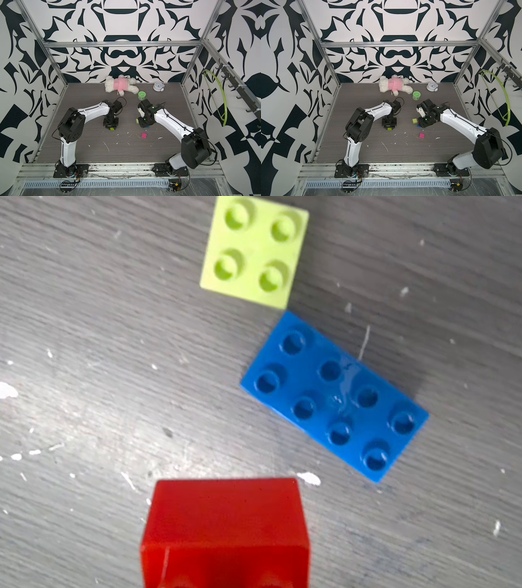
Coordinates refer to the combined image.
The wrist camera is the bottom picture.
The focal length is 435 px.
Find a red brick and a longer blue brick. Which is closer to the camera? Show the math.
Red brick: pixel (224, 534), depth ≈ 7.8 cm
Longer blue brick: pixel (335, 396), depth ≈ 15.7 cm
Comparison: 7.8 < 15.7
Answer: red brick
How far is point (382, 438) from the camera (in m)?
0.16
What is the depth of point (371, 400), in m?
0.16
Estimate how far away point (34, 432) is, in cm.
19.4
